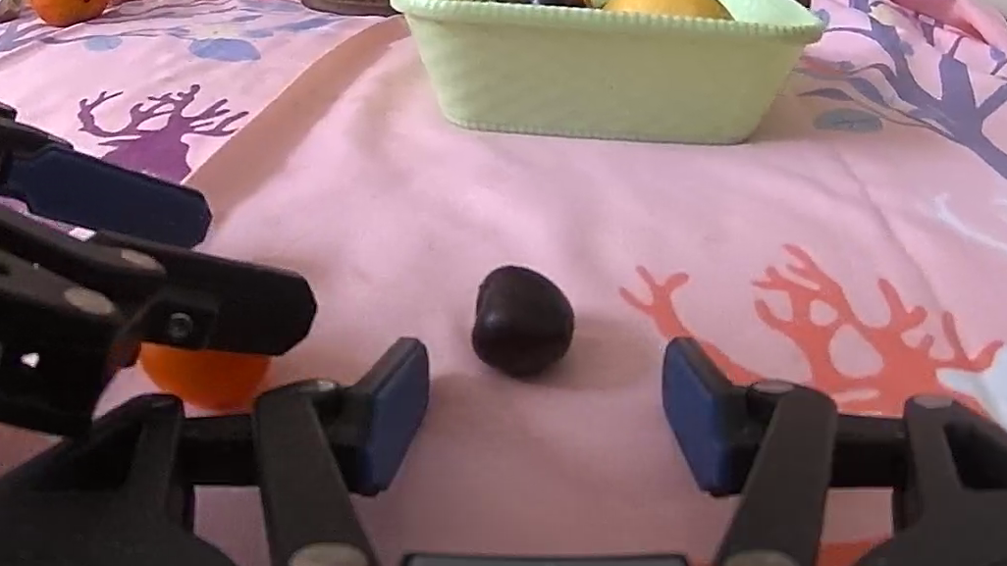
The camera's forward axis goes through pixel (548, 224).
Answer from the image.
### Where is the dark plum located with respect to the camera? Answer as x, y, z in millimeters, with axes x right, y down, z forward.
(-4, 31, 161)

